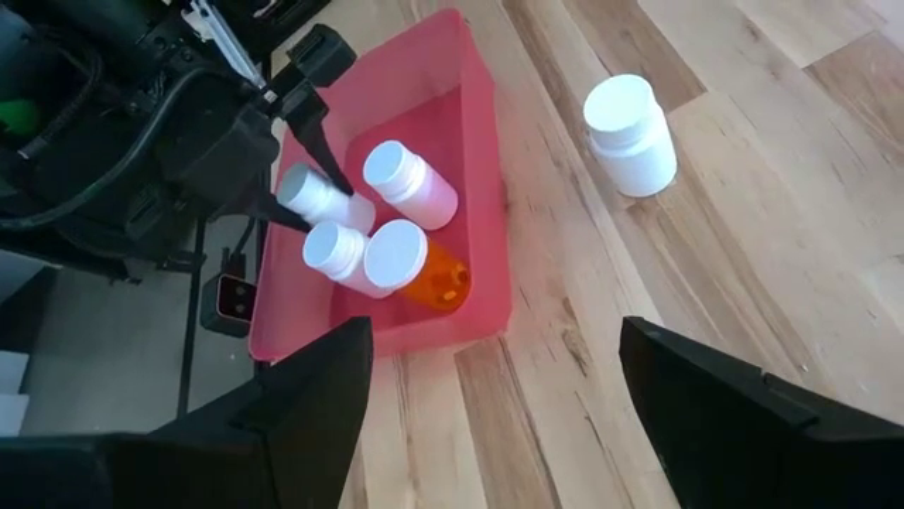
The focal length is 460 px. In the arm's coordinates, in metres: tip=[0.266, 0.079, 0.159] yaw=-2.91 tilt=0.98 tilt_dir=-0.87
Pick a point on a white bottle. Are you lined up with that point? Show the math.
White bottle: pixel (632, 146)
Going straight down, the gripper lands at: (666, 418)
Gap right in the picture ≈ 0.020 m, after correcting for the viewing angle (in raw pixels, the point is left of the landing spot)
Gap up in the picture ≈ 0.129 m
Picture right, in the arm's axes = (cos(yaw), sin(yaw)) = (cos(-2.91), sin(-2.91)) = (-0.973, -0.230)
Picture up, in the arm's axes = (-sin(yaw), cos(yaw)) = (0.230, -0.973)
Move = gap right × picture right + gap up × picture up = 0.020 × (-0.973, -0.230) + 0.129 × (0.230, -0.973) = (0.010, -0.130) m
New position = tip + move = (0.266, 0.079) + (0.010, -0.130) = (0.276, -0.051) m
Distance to move = √(0.010² + (-0.130)²) = 0.130 m
Lined up (within 0.02 m)? 0.130 ≥ 0.02, so no
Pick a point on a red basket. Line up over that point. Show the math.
Red basket: pixel (413, 96)
Going straight down, the gripper lands at: (666, 418)
Gap right in the picture ≈ -0.159 m
Gap up in the picture ≈ 0.293 m
Picture right, in the arm's axes = (cos(yaw), sin(yaw)) = (cos(-2.91), sin(-2.91)) = (-0.973, -0.230)
Picture up, in the arm's axes = (-sin(yaw), cos(yaw)) = (0.230, -0.973)
Move = gap right × picture right + gap up × picture up = -0.159 × (-0.973, -0.230) + 0.293 × (0.230, -0.973) = (0.222, -0.249) m
New position = tip + move = (0.266, 0.079) + (0.222, -0.249) = (0.488, -0.170) m
Distance to move = √(0.222² + (-0.249)²) = 0.334 m
Lined up before moving (within 0.02 m)? 0.334 ≥ 0.02, so no
